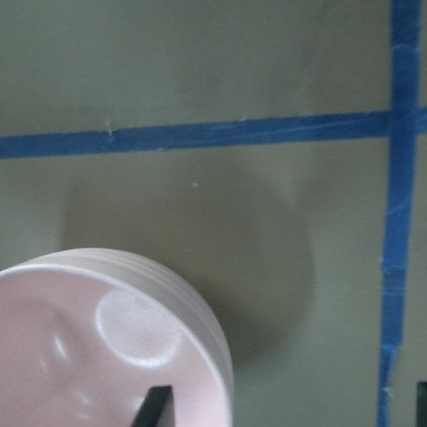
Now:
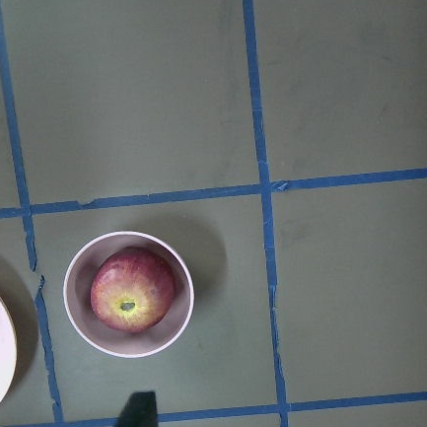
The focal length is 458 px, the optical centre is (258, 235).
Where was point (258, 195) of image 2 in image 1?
[383, 141]
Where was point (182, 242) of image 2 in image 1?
[194, 241]
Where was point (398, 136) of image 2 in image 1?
out of view
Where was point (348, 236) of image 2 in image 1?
out of view
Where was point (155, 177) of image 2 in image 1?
[123, 86]
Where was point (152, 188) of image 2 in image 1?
[118, 116]
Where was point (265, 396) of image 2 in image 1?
out of view
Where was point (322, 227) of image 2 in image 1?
out of view
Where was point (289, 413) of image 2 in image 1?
out of view
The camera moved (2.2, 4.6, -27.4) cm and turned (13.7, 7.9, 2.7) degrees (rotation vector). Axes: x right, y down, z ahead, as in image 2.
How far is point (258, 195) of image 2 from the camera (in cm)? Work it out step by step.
Same point in image 1: (383, 141)
Lens distortion: small
With the camera's turn undone = (383, 141) rotated by (-13.7, -7.9, -2.7) degrees = (313, 249)
Disparity in x = 313 - 258 = 55 px
Pixels from centre = 313 - 258 = 55 px
Depth = (focal length * move right - pixels from centre * move ahead) / disparity = (458 * 2.2 - 55 * (-27.4)) / 55 = (1007.6 - (-1507)) / 55 = 2514.6 / 55 = 45.7 cm
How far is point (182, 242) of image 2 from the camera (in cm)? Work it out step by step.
Same point in image 1: (194, 241)
Lens distortion: small
With the camera's turn undone = (194, 241) rotated by (-13.7, -7.9, -2.7) degrees = (127, 360)
Disparity in y = 360 - 242 = 118 px
Pixels from centre = 360 - 235 = 125 px
Depth = (focal length * move down - pixels from centre * move ahead) / disparity = (458 * 4.6 - 125 * (-27.4)) / 118 = (2106.8 - (-3425)) / 118 = 5531.8 / 118 = 46.9 cm
